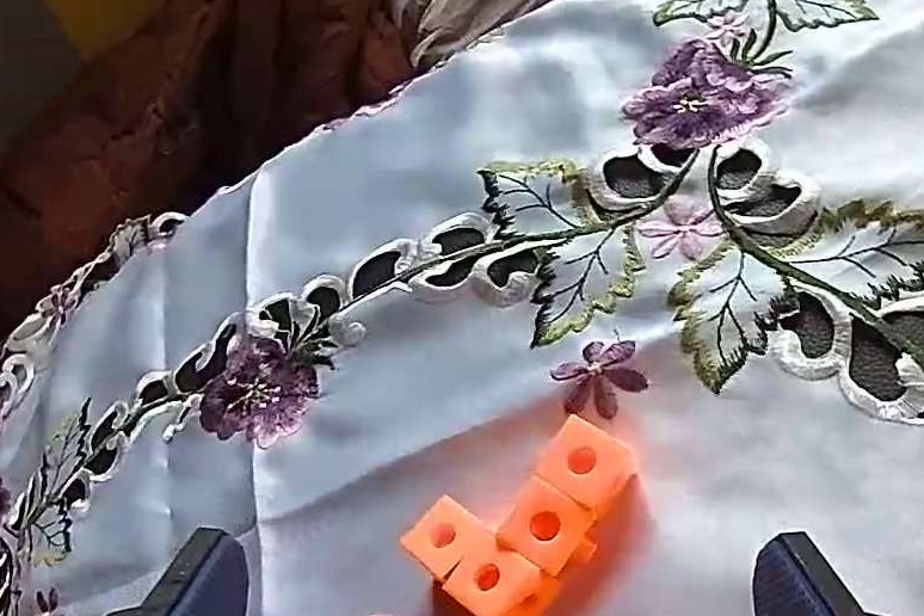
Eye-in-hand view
<question>is the orange block at pixel (544, 525) thinner than 1cm across</question>
<answer>no</answer>
<question>Need depth of the orange toy at pixel (498, 574) from the camera. (in cm)</question>
<answer>approximately 18.6cm</answer>
<question>What distance is the orange block at pixel (544, 525) from the camera at, in cm?</question>
<answer>approximately 18.7cm</answer>
<question>Please compute the straight-line distance between the orange block at pixel (544, 525) and the orange toy at pixel (498, 574). (in cm)</question>
<answer>approximately 1.8cm</answer>
